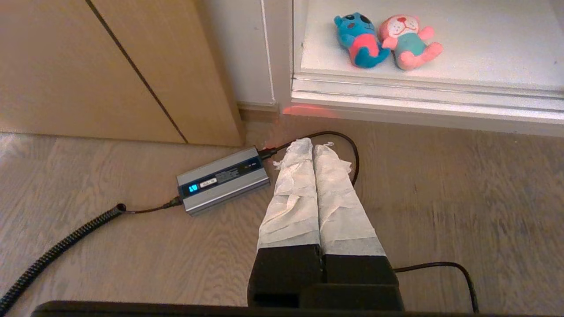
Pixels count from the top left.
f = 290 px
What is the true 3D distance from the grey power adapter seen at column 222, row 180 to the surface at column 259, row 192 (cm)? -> 10.3cm
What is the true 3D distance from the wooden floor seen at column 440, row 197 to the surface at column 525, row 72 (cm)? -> 44.0cm
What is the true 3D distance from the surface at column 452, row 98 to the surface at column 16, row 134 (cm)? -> 127.6cm
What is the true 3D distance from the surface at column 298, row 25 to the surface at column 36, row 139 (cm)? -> 83.5cm
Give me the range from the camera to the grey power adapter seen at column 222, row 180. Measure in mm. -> 727mm
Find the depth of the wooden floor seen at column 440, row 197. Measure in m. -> 0.741m
